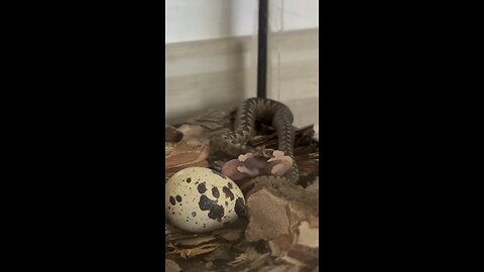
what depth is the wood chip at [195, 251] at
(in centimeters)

about 59.9 centimeters

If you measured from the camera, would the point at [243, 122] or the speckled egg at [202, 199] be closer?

the speckled egg at [202, 199]

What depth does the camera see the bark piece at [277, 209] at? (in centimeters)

about 61.2 centimeters

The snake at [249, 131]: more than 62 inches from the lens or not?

no

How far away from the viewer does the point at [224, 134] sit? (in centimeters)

about 67.4 centimeters

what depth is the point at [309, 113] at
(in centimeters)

about 68.9 centimeters

